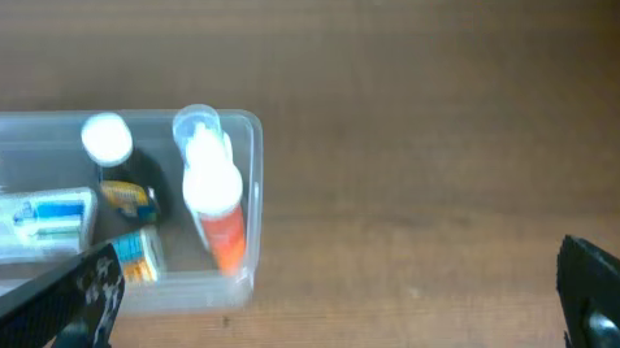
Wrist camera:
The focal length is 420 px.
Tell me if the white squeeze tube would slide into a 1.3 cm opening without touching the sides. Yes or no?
no
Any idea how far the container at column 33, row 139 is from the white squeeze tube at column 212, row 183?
The distance is about 18 cm.
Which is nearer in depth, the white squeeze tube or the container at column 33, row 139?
Should be the white squeeze tube.
